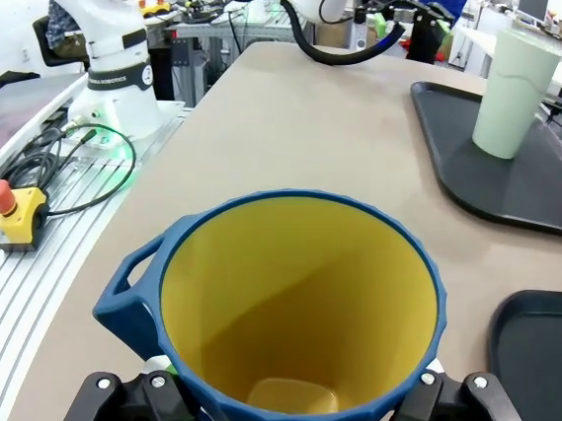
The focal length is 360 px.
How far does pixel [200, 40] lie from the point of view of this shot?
176.3cm.

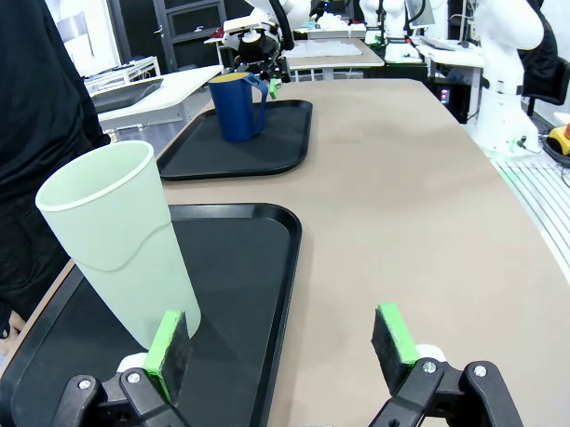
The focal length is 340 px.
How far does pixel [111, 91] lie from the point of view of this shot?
124.5cm.

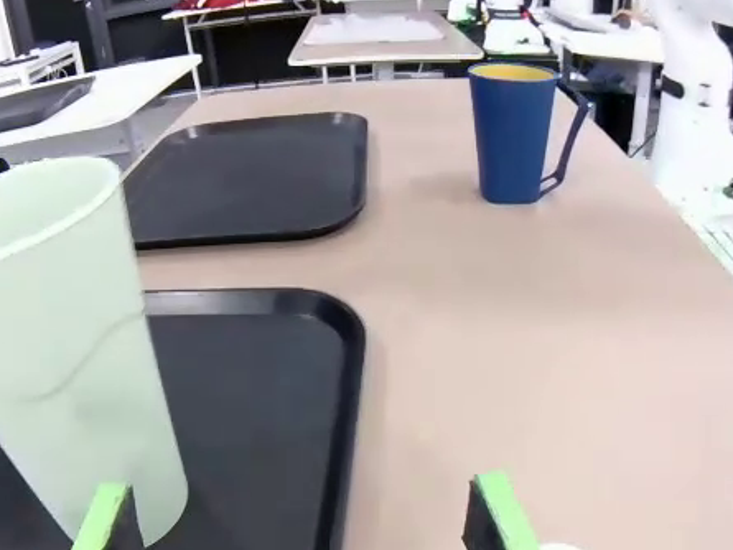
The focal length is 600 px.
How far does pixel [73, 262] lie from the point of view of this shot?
16.1cm.

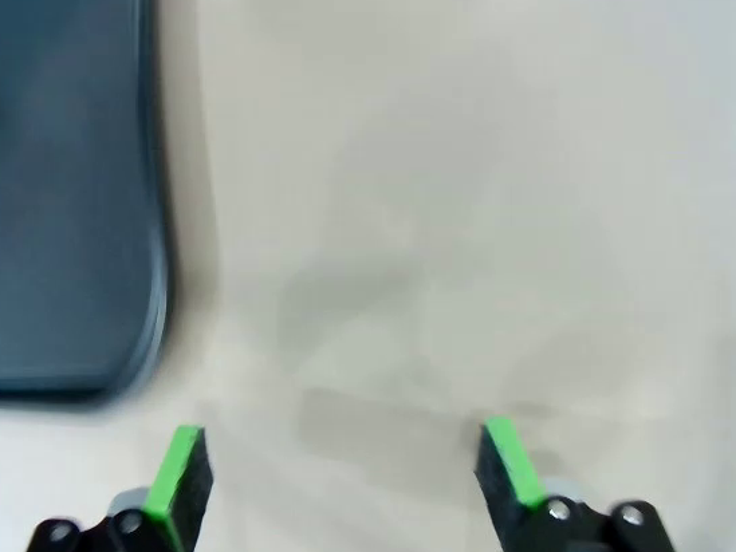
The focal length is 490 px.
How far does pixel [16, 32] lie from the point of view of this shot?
18.6cm.

